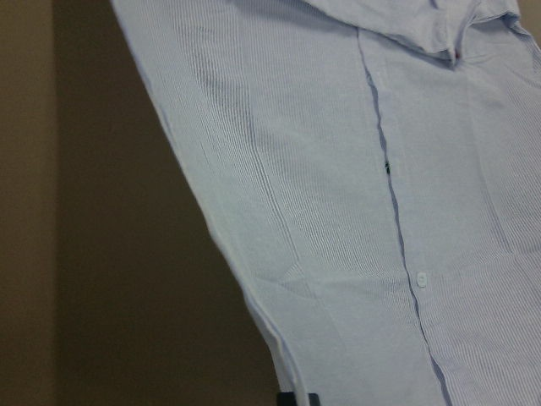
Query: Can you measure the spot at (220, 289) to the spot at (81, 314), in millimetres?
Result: 109 millimetres
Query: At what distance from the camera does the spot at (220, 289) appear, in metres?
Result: 0.341 metres
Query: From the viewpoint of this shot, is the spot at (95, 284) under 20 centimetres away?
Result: nope
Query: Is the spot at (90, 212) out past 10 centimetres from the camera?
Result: yep
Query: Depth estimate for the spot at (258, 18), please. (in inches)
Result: 14.9 inches
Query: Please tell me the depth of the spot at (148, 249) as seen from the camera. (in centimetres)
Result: 32.5 centimetres
